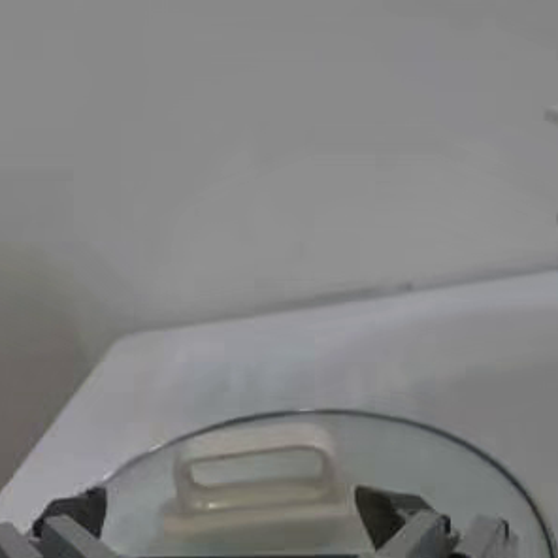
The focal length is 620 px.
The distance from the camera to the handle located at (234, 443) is 32.0 centimeters.
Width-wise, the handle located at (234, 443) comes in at 4.4 centimeters.
